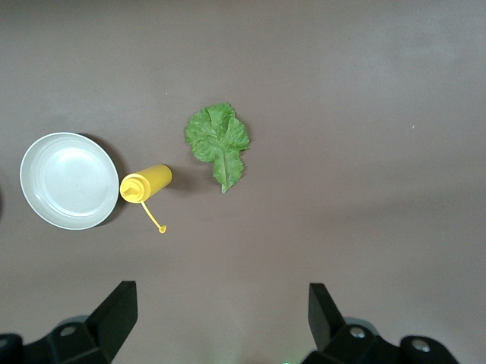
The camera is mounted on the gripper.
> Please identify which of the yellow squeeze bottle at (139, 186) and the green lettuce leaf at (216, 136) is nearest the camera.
yellow squeeze bottle
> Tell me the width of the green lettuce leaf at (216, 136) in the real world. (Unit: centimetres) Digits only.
10.7
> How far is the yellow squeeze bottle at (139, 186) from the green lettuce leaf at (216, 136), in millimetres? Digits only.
183
